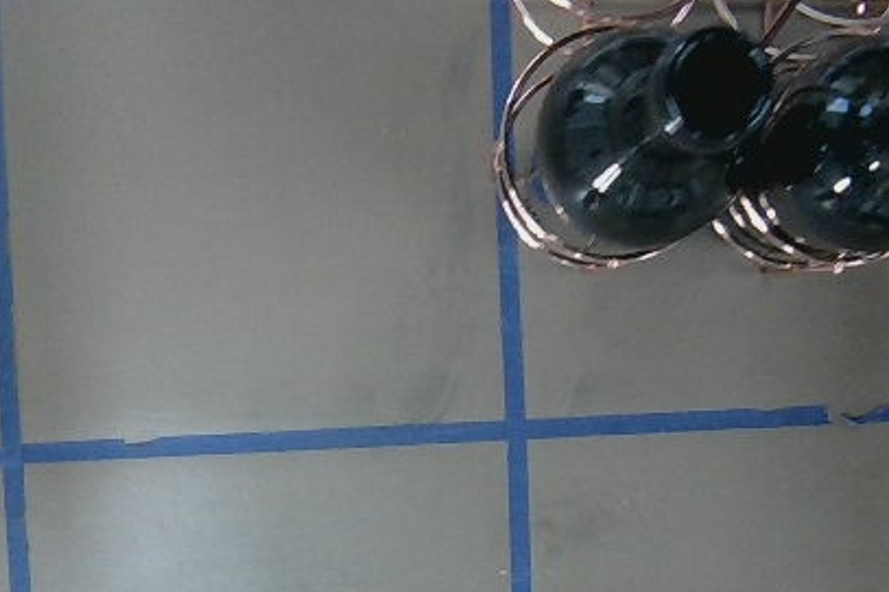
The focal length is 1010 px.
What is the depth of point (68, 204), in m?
0.48
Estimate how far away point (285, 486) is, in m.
0.49
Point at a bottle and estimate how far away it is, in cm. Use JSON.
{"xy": [654, 112], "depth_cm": 24.2}
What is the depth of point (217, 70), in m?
0.48
